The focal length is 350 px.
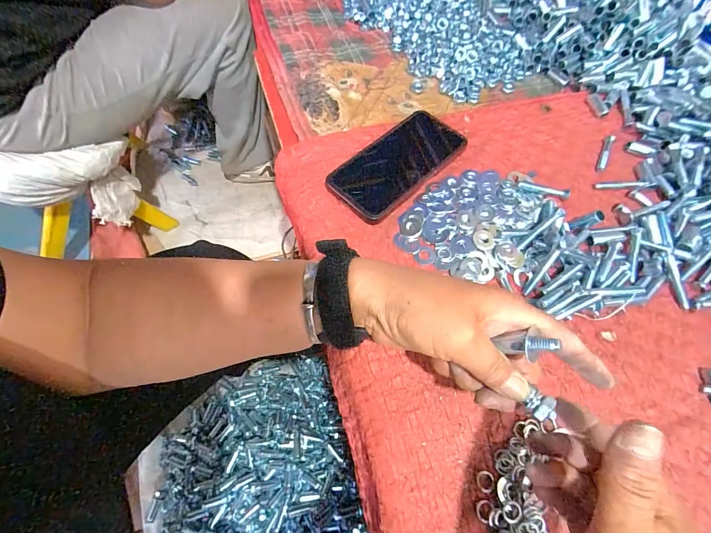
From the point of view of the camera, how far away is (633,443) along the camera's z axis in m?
0.163

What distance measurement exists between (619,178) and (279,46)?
480 mm

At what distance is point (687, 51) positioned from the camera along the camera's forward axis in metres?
0.474

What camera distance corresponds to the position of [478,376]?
209 mm

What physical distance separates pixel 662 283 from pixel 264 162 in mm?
835

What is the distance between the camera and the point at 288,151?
42.3 cm

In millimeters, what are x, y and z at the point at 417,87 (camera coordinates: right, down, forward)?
(85, -245, 480)

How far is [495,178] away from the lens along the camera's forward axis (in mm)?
402

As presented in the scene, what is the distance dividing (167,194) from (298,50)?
0.623 metres

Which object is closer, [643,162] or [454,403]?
[454,403]

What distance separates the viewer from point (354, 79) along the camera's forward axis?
476mm

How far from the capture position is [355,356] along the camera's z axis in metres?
0.315

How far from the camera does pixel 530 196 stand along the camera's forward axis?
39.2 centimetres

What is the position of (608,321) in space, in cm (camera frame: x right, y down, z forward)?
(24.1, 5.2, 33.4)

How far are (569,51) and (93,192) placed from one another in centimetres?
82.5

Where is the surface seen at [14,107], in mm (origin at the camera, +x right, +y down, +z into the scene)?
(-515, -240, 528)

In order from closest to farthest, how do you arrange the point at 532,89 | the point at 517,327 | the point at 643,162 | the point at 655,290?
the point at 517,327 → the point at 655,290 → the point at 643,162 → the point at 532,89

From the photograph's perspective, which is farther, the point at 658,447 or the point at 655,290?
the point at 655,290

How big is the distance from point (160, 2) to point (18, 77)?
23.3 centimetres

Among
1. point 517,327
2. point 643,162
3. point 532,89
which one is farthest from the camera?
point 532,89

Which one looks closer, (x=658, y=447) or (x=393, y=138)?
(x=658, y=447)

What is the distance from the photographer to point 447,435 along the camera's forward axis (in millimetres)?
284

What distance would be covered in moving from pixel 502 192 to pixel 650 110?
0.813ft
